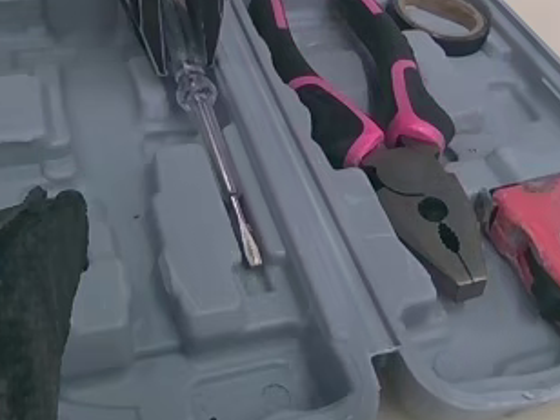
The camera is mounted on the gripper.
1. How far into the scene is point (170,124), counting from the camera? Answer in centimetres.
I'd say 23.1 cm.
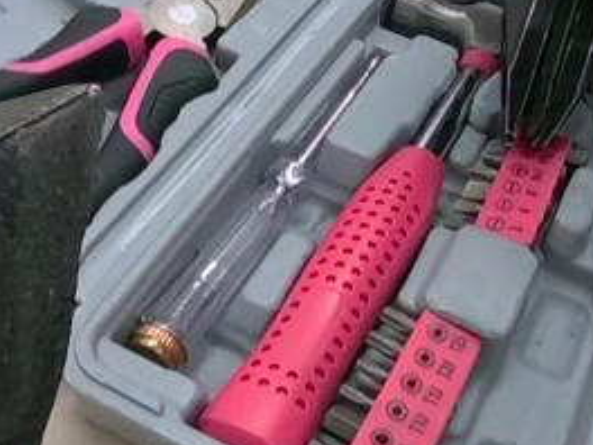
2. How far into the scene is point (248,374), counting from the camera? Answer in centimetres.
I'd say 20.5 cm.
